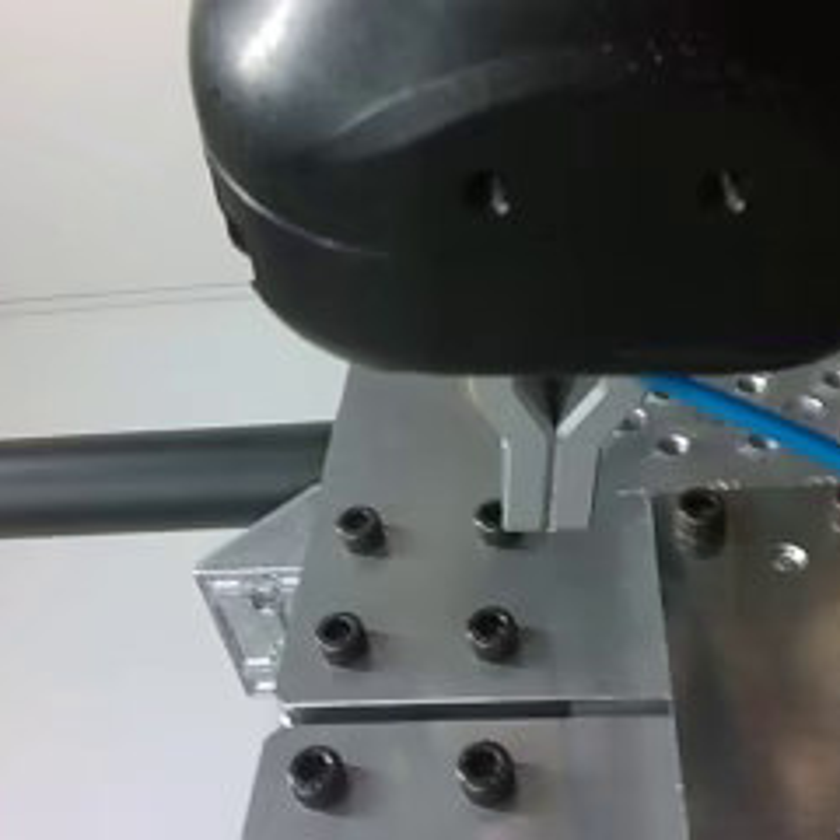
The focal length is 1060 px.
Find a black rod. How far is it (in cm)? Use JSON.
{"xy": [155, 481], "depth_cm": 30.5}
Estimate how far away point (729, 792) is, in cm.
17.2
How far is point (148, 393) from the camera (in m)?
1.423
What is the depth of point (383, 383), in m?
0.274
